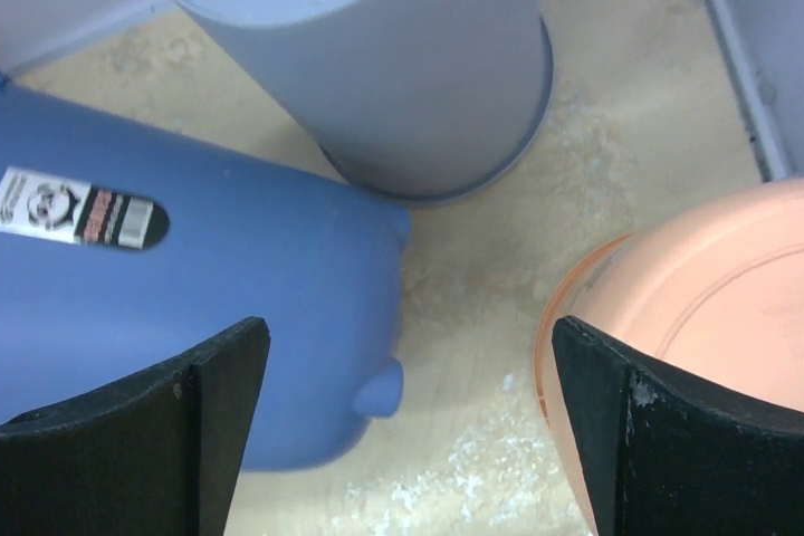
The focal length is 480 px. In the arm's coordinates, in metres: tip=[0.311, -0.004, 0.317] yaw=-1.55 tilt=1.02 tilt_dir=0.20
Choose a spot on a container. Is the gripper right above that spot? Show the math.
Container: at (80, 293)
Going straight down, the gripper lands at: (505, 323)
Error right in the picture ≈ -0.158 m
Error up in the picture ≈ 0.013 m
Picture right, in the arm's axes = (cos(yaw), sin(yaw)) = (cos(-1.55), sin(-1.55)) = (0.021, -1.000)
Picture up, in the arm's axes = (-sin(yaw), cos(yaw)) = (1.000, 0.021)
Move = error right × picture right + error up × picture up = -0.158 × (0.021, -1.000) + 0.013 × (1.000, 0.021) = (0.010, 0.158) m
Goal = tip + move = (0.311, -0.004) + (0.010, 0.158) = (0.321, 0.154) m
Length of the move = √(0.010² + 0.158²) = 0.158 m
Lined up (within 0.02 m)? 0.158 ≥ 0.02, so no
